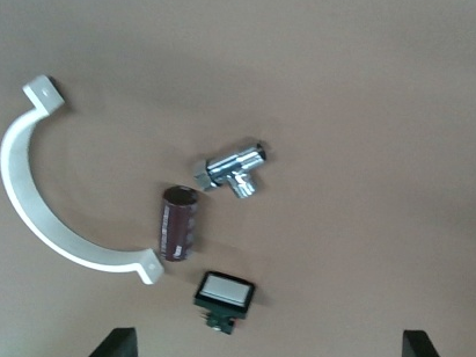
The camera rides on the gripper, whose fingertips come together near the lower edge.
**Question:** Does aligning the hand with the white curved plastic clip involve moving right? (yes/no)
**Answer:** no

**Question:** Tell me how much farther the gripper must advance to line up with the white curved plastic clip. (in m)
**Answer:** 0.244 metres

**Question:** Based on the hand-eye camera, up or down to aim at the white curved plastic clip?
**Answer:** up

